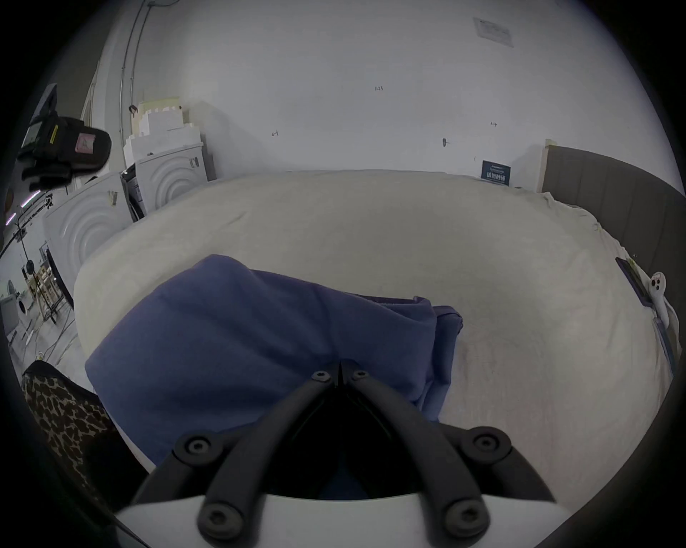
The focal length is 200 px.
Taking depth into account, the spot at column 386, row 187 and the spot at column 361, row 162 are 64.4 cm apart.
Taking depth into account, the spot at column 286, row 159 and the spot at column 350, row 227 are 109.6 cm apart.
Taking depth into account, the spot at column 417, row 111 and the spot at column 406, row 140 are 17.4 cm apart.
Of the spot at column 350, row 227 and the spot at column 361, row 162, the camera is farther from the spot at column 361, row 162.
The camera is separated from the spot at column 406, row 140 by 86.8 cm.
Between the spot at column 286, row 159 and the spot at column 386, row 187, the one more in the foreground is the spot at column 386, row 187.
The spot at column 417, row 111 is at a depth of 75.9 cm.
